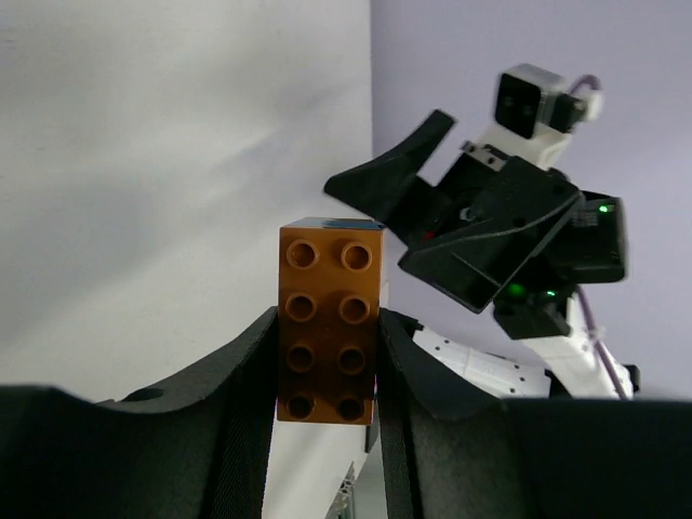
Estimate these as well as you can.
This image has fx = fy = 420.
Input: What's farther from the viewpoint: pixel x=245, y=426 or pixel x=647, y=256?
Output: Pixel x=647, y=256.
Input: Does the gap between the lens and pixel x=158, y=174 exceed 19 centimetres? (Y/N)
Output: Y.
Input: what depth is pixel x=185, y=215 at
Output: 37.4 centimetres.
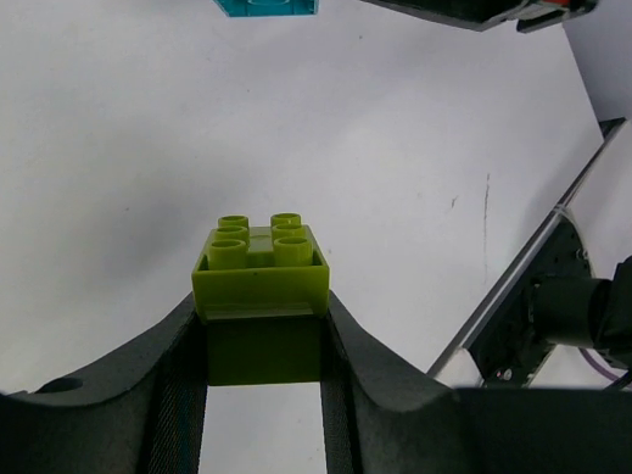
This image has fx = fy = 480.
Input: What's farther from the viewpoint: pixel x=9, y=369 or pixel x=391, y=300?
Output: Pixel x=391, y=300.
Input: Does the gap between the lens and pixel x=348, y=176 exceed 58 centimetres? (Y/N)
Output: N.
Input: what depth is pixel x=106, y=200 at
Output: 25.1 centimetres.
